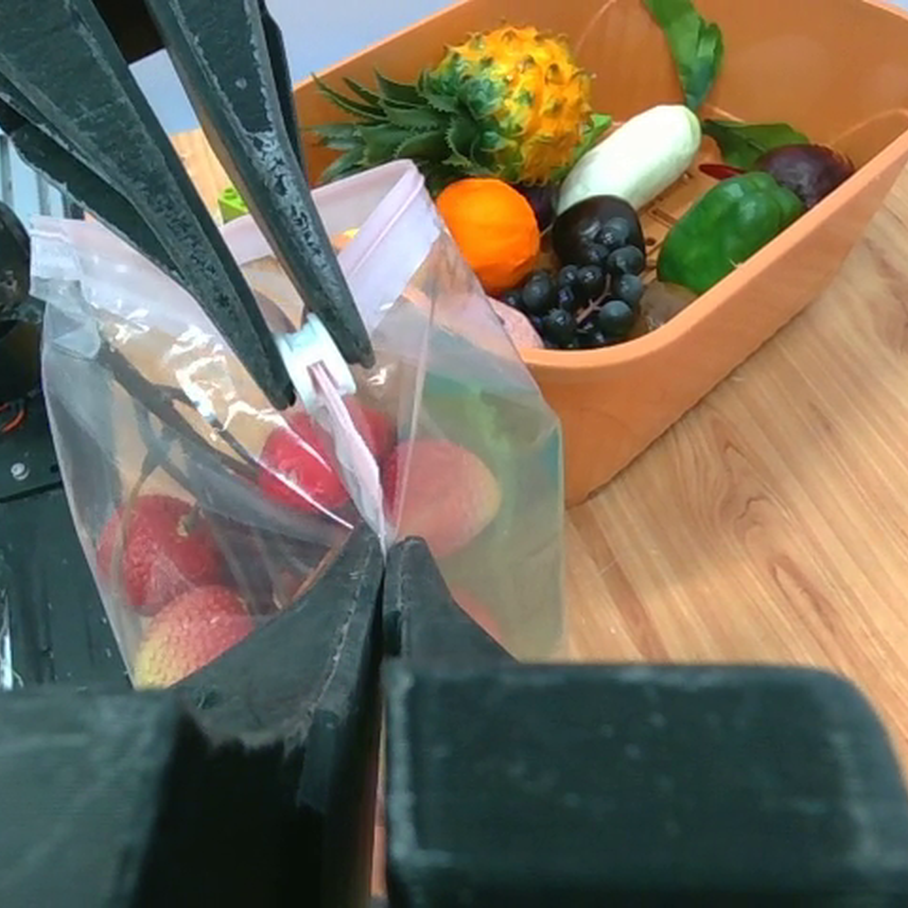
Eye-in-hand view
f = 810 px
(1) The green pepper at (x=750, y=207) would fall on which page of a book spread, right or left, if the image is printed mirrored?
Options: right | left
Solution: left
(2) If the box drawn around the green pepper at (x=750, y=207) is expanded until it covers the pineapple too, which vertical edge of the box stays where it was, the right or left one?
Options: right | left
Solution: right
(3) From the middle of the image, which direction, left or right, should a sideways sweep go so that it reaches the border having never met the bag at (x=226, y=487)?
Options: right | left
Solution: right
